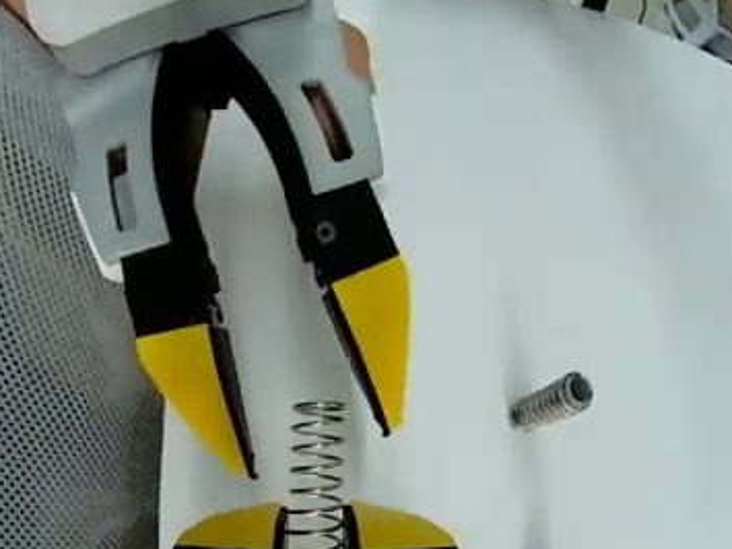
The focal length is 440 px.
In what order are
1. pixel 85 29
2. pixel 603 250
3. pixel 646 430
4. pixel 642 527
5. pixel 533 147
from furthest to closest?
1. pixel 533 147
2. pixel 603 250
3. pixel 646 430
4. pixel 642 527
5. pixel 85 29

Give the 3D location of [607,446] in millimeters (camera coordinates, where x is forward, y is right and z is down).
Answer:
(190, 129, 84)

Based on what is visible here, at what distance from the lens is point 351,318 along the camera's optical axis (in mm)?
113

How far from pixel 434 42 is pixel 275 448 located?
13.02 inches

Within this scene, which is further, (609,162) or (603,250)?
(609,162)

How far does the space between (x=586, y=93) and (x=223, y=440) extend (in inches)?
14.67

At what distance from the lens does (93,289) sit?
185 millimetres

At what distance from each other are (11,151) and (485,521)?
0.270 metres

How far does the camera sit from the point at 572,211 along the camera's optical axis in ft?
0.839

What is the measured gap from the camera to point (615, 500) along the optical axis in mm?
177

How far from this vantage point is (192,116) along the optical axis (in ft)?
0.418

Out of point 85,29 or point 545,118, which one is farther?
point 545,118

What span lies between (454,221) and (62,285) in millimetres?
208

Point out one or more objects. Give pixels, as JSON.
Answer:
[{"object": "loose wire spring", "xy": [320, 475]}]

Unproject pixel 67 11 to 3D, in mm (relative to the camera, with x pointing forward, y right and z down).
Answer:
(70, -66, -64)

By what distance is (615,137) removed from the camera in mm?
297

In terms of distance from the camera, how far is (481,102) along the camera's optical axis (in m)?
0.298

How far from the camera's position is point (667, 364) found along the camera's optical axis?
21.2 centimetres
